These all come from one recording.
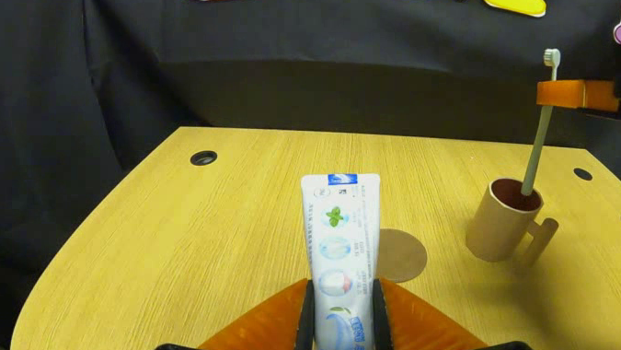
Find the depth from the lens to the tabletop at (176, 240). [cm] Looks like 35 cm.
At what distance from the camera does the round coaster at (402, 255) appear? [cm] The camera is 32 cm from the round coaster at (402, 255).
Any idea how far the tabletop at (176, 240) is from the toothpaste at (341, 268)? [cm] Somewhere around 29 cm.
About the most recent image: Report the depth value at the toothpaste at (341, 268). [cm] It's 13 cm away.
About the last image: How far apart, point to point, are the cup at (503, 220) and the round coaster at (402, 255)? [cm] About 13 cm apart.
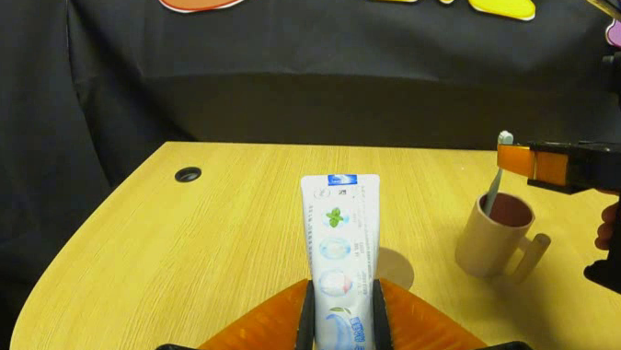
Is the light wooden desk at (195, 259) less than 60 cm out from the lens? Yes.
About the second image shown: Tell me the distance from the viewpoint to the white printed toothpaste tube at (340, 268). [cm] 13 cm.
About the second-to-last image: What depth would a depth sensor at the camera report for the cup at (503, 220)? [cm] The camera is 27 cm from the cup at (503, 220).
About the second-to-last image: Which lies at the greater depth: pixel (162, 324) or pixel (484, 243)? Pixel (484, 243), I'd say.
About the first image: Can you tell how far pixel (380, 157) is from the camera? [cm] Roughly 52 cm from the viewpoint.
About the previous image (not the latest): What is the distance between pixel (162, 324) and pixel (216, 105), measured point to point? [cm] Roughly 50 cm.
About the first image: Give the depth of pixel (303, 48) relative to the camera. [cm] 51 cm or so.
